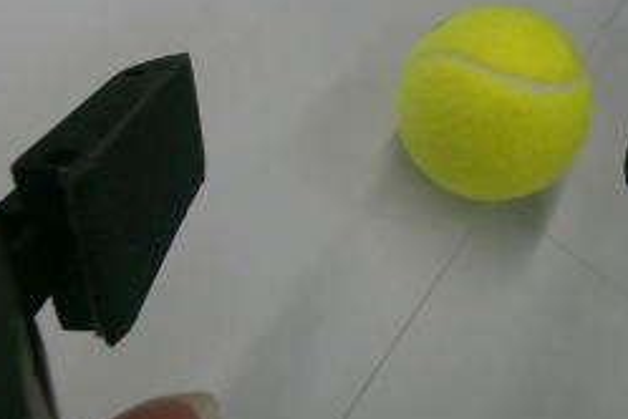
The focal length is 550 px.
Operator: open gripper how much for the ball?
[A] 1.6 inches
[B] 2.4 inches
[C] 0.7 inches
[D] 1.1 inches
Robot: B
